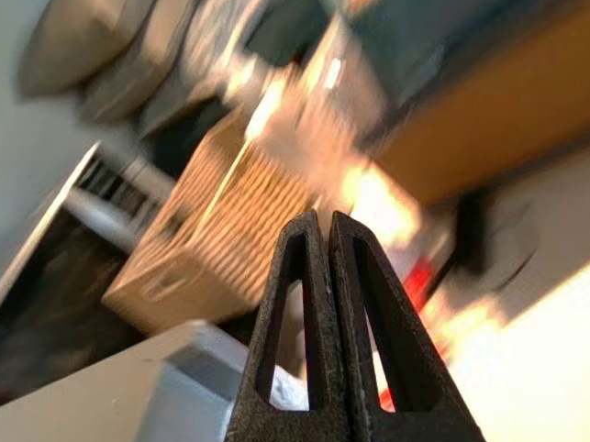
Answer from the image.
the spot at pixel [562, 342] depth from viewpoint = 501 mm
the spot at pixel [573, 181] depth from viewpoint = 602 mm
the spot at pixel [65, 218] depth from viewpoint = 1051 mm
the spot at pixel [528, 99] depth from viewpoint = 578 mm
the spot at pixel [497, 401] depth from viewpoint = 506 mm
